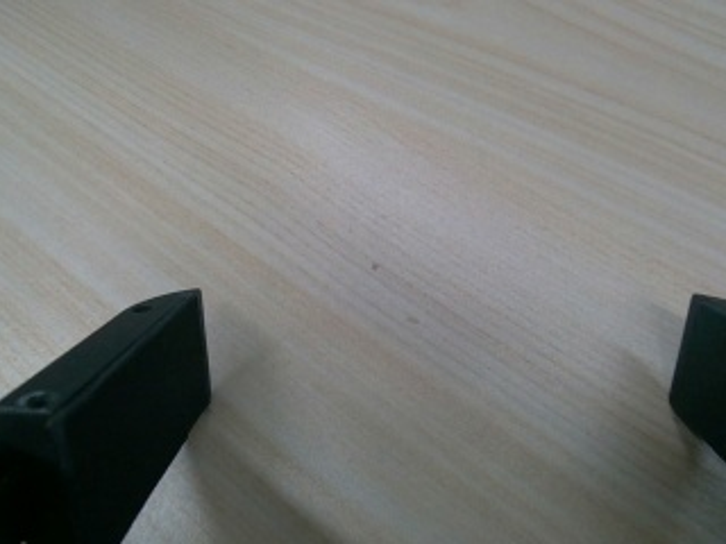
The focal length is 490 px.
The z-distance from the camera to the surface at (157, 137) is 5.3 in.
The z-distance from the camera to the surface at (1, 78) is 5.8 in.
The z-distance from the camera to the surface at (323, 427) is 3.9 in.
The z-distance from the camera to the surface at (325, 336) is 4.2 in.
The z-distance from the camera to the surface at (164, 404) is 2.9 in.
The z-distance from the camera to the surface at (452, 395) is 4.0 in.
